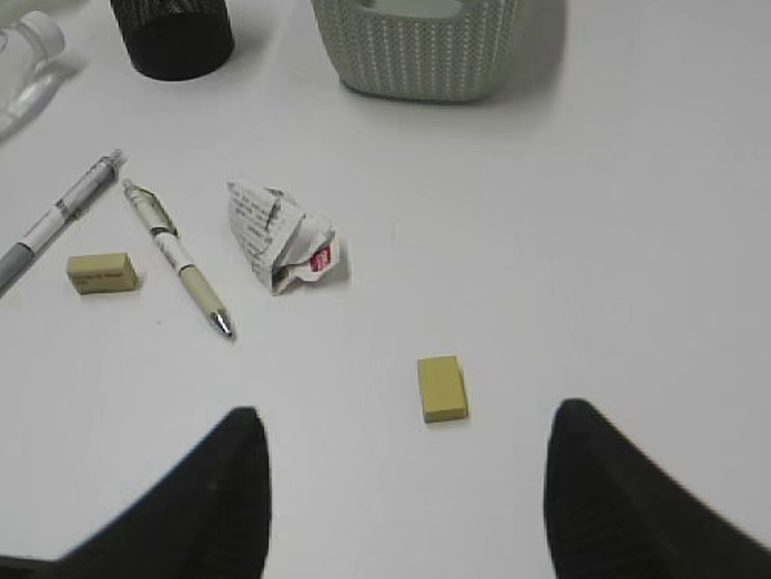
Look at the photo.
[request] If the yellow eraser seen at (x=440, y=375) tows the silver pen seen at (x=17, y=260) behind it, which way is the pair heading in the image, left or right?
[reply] right
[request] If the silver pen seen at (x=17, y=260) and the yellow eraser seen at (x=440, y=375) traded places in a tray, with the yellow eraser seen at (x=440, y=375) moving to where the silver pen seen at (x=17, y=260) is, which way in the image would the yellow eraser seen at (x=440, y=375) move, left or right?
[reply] left
